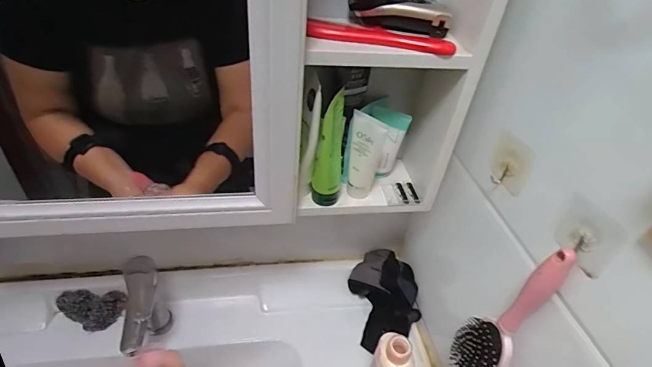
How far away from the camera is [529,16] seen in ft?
1.30

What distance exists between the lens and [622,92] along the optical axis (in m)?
0.31

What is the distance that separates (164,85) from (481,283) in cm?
70.3

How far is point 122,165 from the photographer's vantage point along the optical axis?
708 mm

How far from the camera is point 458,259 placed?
0.78m

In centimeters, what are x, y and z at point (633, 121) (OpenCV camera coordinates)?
(24.0, -4.8, 30.5)

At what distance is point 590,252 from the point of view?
350 mm

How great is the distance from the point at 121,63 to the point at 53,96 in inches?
5.62

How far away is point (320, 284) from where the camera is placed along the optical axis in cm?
74.2

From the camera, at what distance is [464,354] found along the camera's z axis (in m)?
0.46

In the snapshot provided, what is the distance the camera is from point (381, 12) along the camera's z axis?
0.42 meters

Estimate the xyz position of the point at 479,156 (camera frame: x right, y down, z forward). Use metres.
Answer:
(0.194, -0.035, 0.495)

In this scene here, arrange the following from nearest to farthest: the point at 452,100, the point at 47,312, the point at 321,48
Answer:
the point at 321,48 < the point at 452,100 < the point at 47,312

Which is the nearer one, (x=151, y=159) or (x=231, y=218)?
(x=231, y=218)

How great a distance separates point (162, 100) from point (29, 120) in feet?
0.71

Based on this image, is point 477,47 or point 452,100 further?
point 452,100

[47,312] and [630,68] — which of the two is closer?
[630,68]

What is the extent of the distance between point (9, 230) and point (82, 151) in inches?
10.58

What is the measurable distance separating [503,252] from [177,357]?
592 mm

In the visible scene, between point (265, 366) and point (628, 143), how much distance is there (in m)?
0.62

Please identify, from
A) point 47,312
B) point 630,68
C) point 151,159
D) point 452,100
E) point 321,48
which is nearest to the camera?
point 630,68

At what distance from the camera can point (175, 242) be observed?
2.245 ft

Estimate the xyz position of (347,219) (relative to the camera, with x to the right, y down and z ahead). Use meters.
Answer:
(0.040, 0.067, 0.732)
